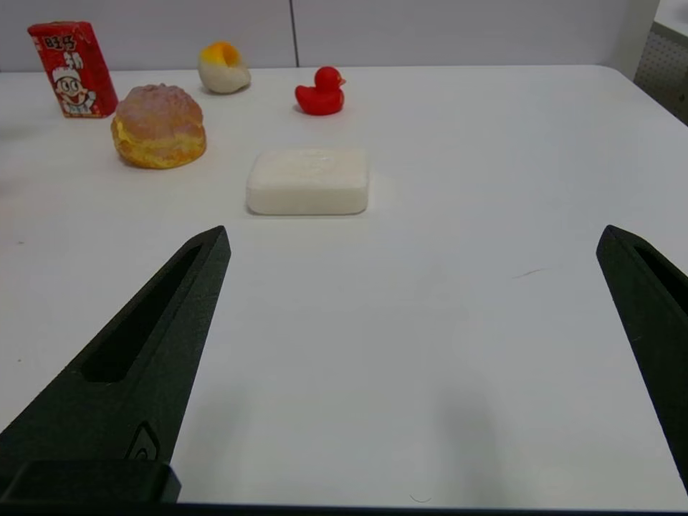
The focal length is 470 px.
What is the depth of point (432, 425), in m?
0.202
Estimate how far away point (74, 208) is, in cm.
34.9
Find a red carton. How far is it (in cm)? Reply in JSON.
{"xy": [64, 40], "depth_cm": 44.0}
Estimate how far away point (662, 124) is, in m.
0.438
